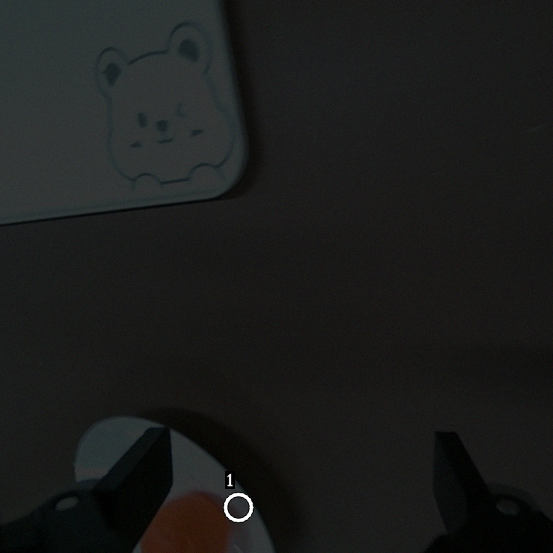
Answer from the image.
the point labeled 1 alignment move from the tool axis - Left: 2.8 in, down: 6.5 in.
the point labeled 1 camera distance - 15.2 in.
